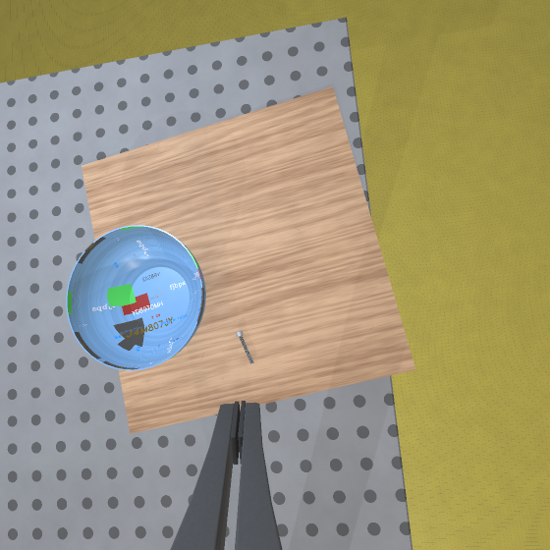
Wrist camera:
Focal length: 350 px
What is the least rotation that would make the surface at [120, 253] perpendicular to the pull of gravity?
56°

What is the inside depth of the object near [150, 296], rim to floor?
0.058 metres

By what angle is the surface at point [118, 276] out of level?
45°

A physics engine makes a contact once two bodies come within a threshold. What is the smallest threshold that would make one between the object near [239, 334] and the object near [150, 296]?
0.044 metres

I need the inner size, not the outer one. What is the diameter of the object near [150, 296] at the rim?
0.143 metres

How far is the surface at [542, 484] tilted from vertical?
90°

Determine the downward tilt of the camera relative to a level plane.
81°

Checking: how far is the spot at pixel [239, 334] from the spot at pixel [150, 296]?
0.115 metres

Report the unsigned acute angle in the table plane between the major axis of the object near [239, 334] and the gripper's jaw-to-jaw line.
67°

